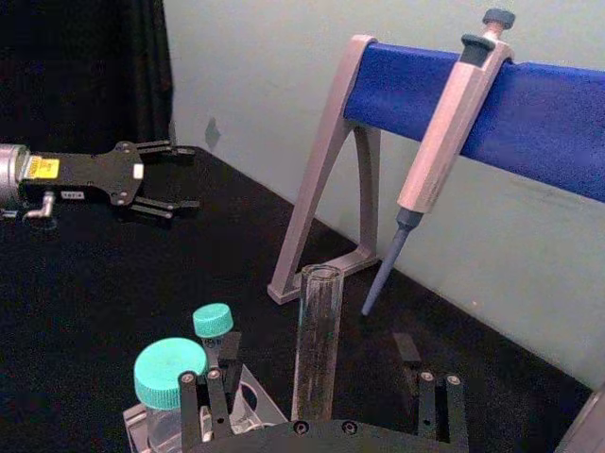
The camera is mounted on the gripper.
The spot at pixel (439, 334) is how far from the camera? Give it in centimeters. Round it. Digits only. 39
Of the spot at pixel (196, 211) and the spot at pixel (365, 185), is the latter farther from the camera? Write 1 for yes and 0 for no. 1
does the camera sit more than 50 cm from the spot at pixel (504, 369)
Write 1 for yes and 0 for no. 0
Distance of the spot at pixel (328, 216) from the lens? Give it in centimeters. Round it. Digits only. 58
How much distance separates the camera from the spot at pixel (484, 393)? Give it in centimeters. Round it. Digits only. 33
what is distance of the spot at pixel (60, 242) to the camera
Give it in centimeters. Round it. Digits only. 50
how far apart the spot at pixel (60, 242) and the spot at pixel (365, 185)
Give it in centimeters. Round it. Digits only. 41
